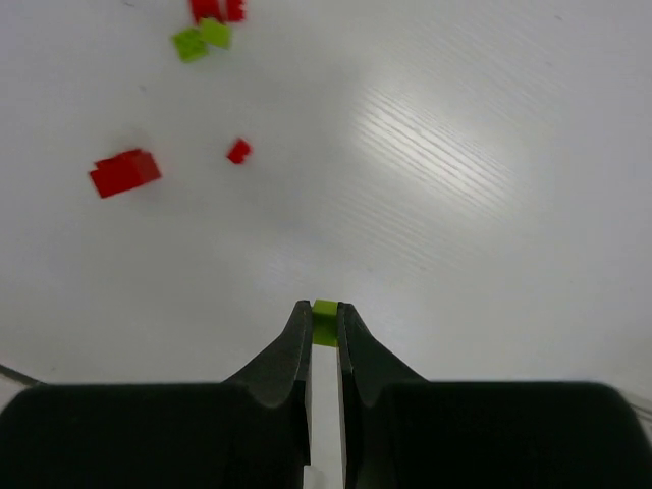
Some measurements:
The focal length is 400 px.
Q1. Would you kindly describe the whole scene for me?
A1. A dark two-fingered gripper is seen from above a pale, slightly shiny surface, with a small green block between its fingertips. Several red and green blocks lie towards the upper left, while the right side of the surface is empty apart from a soft reflection of light.

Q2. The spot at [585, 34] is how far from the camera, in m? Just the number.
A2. 0.254

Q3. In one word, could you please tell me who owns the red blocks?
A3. Unknown

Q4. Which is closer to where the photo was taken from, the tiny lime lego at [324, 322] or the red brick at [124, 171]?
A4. tiny lime lego

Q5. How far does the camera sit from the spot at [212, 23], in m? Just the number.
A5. 0.242

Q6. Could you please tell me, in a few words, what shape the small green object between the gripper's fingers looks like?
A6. A small rectangular block

